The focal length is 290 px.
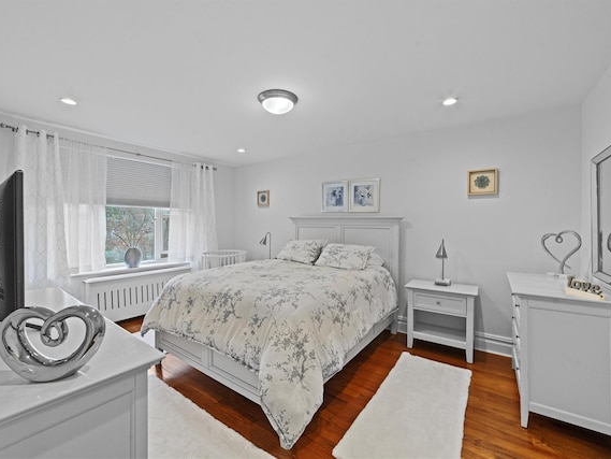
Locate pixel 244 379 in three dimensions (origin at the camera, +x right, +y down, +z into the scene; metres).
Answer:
(-0.42, 1.03, 1.98)

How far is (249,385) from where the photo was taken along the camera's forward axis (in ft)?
6.41

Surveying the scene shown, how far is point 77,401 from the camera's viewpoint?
750mm

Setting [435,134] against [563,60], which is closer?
[563,60]

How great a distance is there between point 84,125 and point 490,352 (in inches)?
192

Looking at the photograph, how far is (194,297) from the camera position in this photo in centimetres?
235

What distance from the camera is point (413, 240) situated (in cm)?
342

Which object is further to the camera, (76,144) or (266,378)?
(76,144)

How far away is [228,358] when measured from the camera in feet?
6.80

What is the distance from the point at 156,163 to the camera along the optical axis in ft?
13.6

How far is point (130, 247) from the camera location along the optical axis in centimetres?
399

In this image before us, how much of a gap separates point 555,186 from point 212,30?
3070 millimetres

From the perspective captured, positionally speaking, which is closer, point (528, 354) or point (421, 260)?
point (528, 354)

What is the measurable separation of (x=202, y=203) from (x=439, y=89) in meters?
3.67

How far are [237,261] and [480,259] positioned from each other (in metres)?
3.45

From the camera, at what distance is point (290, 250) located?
153 inches

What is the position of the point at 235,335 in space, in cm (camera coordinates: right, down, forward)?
(-48, 73, 200)

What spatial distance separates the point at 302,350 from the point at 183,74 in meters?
2.07

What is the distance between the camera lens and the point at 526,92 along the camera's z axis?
234cm

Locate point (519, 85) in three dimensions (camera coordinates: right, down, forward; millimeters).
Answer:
(1630, -1099, 2225)

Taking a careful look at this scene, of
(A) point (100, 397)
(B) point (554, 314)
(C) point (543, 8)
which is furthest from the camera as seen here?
(B) point (554, 314)

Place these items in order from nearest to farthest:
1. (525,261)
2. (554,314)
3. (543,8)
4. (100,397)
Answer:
(100,397)
(543,8)
(554,314)
(525,261)

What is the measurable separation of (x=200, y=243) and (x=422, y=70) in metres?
3.87
